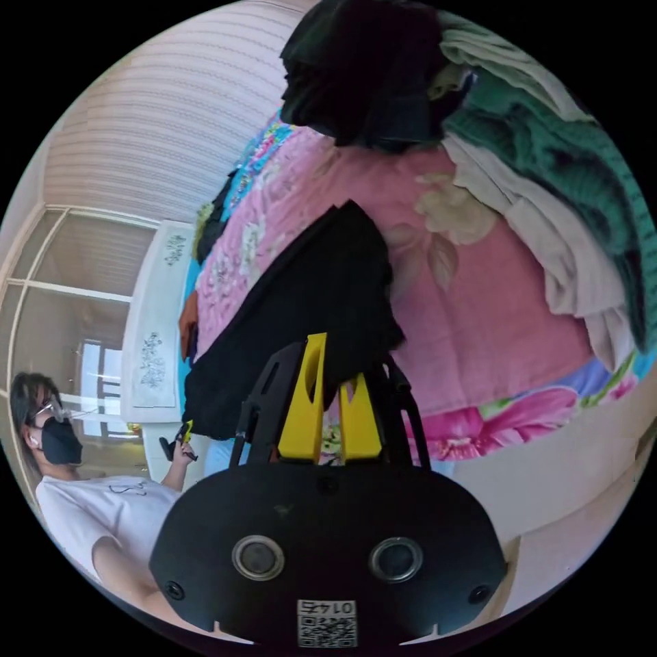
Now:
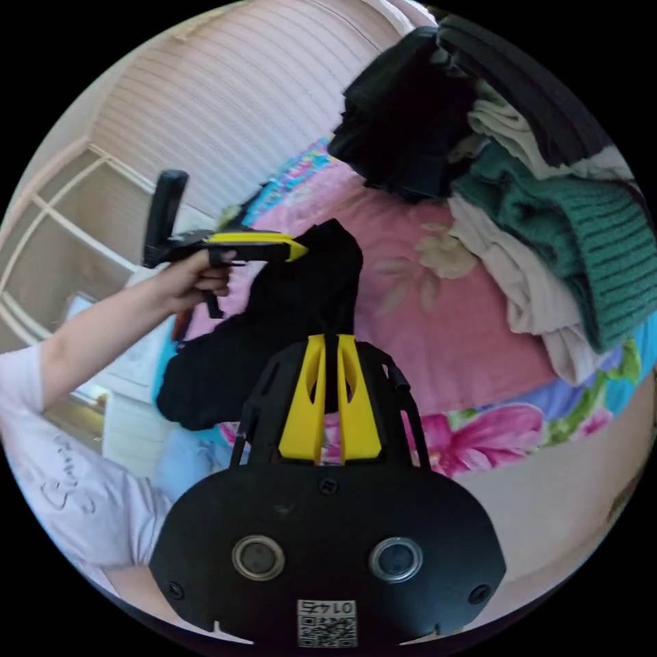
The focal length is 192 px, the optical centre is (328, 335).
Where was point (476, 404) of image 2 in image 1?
[511, 393]
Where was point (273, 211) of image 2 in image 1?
[246, 200]
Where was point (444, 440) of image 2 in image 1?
[476, 429]
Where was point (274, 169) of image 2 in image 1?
[237, 157]
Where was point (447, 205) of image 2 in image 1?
[442, 149]
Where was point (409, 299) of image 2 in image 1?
[422, 277]
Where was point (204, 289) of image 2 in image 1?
moved
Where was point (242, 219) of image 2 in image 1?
[220, 215]
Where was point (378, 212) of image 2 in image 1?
[360, 172]
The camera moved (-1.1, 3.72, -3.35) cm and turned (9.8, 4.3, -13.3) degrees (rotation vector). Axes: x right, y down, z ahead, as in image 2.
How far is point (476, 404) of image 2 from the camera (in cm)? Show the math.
In image 1: (511, 393)
Lens distortion: too large to triangulate
Estimated depth ≈ 14.4 cm
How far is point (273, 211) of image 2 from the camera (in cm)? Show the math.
In image 1: (246, 200)
Lens distortion: too large to triangulate
Estimated depth ≈ 68.2 cm
